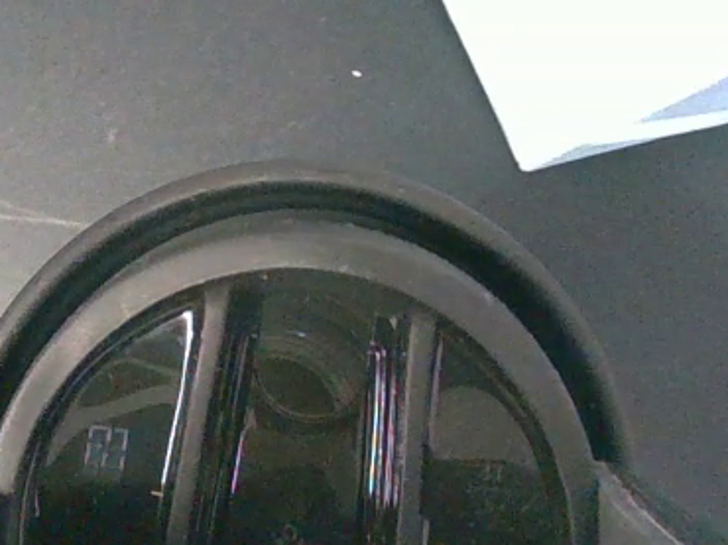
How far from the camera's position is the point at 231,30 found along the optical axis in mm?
245

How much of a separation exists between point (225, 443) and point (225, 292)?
0.018 meters

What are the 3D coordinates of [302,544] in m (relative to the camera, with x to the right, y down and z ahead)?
(-0.008, 0.032, 0.093)

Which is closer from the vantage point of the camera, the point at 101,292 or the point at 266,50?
the point at 101,292

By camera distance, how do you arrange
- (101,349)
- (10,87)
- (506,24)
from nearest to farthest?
(101,349) → (506,24) → (10,87)

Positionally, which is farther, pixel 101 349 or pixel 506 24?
pixel 506 24

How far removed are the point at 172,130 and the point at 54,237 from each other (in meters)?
0.050

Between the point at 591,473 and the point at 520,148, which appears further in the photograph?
the point at 520,148

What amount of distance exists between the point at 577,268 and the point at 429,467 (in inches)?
6.63

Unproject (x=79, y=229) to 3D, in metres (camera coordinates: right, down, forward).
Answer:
(-0.090, -0.014, 0.234)

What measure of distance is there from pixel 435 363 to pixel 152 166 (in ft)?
0.559

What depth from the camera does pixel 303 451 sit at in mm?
94

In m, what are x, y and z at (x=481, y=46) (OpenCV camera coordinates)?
(0.034, -0.067, 0.231)

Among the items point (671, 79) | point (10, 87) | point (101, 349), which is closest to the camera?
point (101, 349)

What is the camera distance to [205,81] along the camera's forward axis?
243mm

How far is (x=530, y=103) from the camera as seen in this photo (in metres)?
0.218

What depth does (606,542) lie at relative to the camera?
0.095 metres

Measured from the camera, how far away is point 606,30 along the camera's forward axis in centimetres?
16.8

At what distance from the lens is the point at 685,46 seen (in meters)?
0.147

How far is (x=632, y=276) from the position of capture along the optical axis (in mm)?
250

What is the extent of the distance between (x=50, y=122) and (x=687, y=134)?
0.205m

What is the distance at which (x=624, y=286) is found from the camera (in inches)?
9.84

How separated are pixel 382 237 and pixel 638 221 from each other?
0.182m
